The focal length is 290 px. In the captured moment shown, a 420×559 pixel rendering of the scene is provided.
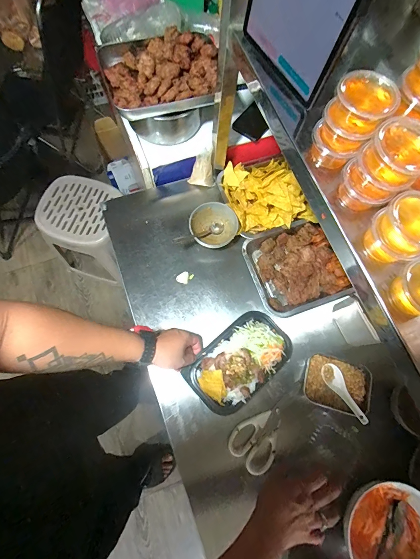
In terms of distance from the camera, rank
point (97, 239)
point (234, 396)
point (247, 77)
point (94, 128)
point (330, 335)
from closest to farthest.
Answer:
point (247, 77) → point (234, 396) → point (330, 335) → point (97, 239) → point (94, 128)

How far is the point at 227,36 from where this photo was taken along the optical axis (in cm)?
43.3

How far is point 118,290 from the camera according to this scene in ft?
4.87

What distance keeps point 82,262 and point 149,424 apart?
0.91 m

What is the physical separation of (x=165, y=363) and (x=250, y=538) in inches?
11.42

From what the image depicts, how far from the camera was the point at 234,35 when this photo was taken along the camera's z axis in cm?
43.5

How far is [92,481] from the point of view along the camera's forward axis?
1.03 metres

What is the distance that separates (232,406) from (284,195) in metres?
0.48

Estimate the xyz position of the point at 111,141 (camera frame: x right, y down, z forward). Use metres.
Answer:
(-0.523, -0.738, 1.535)

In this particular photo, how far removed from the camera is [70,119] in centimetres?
192.6

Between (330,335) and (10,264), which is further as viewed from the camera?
(10,264)

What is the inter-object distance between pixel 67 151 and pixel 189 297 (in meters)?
1.43

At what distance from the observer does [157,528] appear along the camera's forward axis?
1.24 m

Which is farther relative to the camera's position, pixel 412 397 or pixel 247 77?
pixel 412 397

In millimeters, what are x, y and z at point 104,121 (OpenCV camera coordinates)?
(-513, -773, 1402)

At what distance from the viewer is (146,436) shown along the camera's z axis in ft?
4.31

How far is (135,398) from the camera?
1256 mm

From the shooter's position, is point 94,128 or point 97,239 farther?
point 94,128

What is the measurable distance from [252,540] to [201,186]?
0.74 meters

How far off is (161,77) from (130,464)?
1342 millimetres

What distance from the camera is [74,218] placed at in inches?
44.66

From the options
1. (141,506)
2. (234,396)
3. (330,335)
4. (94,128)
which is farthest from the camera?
(94,128)

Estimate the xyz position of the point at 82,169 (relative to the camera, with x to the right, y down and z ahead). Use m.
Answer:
(-0.754, -0.650, 1.695)
